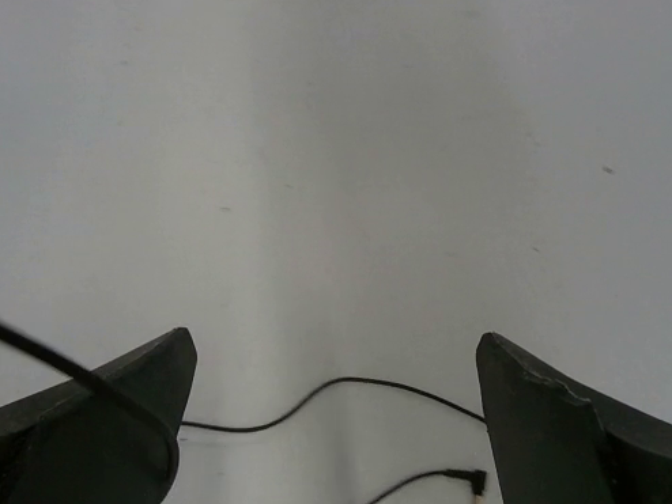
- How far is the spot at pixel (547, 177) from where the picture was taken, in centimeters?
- The camera is 39.5 cm from the spot at pixel (547, 177).
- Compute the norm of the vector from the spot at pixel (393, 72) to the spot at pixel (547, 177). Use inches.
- I'd say 5.7 in.
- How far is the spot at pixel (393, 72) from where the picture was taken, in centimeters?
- Around 42.5 cm.
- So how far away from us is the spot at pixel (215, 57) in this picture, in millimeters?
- Close to 410 mm.
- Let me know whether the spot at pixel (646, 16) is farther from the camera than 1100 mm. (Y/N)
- N.
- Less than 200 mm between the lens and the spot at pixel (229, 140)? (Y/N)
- N.
